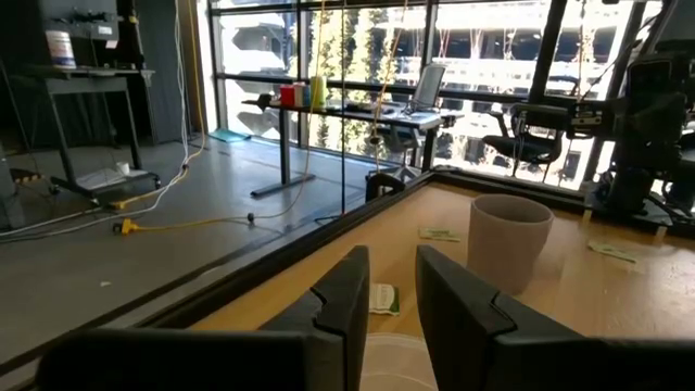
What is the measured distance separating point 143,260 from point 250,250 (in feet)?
1.96

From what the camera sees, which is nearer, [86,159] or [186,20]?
[86,159]

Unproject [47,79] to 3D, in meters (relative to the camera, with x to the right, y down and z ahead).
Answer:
(-2.269, -0.891, 2.601)

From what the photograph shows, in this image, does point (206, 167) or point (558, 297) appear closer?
point (558, 297)

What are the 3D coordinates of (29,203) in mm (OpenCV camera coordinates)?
(-2455, 35, 2661)

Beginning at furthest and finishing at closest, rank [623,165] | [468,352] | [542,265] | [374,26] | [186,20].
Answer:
1. [186,20]
2. [374,26]
3. [623,165]
4. [542,265]
5. [468,352]

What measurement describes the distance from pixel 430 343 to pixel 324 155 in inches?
164.84

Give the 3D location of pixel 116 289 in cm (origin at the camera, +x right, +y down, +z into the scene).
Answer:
(-118.2, 45.6, 175.9)

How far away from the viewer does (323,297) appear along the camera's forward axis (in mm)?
71

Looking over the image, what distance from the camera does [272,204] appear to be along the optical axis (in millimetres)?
2890

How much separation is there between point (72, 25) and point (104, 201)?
70.01 inches

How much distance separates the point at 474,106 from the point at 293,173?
1.83m

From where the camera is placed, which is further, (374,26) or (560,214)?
(374,26)

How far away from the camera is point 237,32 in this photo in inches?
170.93

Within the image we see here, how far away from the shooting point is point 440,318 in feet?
0.27

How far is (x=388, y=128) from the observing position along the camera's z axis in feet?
8.71

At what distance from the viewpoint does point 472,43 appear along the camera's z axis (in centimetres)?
301.7

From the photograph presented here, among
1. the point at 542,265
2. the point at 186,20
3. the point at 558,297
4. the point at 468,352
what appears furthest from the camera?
the point at 186,20

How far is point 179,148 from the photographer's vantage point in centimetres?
433.9

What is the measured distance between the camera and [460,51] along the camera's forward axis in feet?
10.11

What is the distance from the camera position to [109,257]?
2020mm

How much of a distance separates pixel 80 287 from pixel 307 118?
2866mm

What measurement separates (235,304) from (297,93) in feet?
7.33
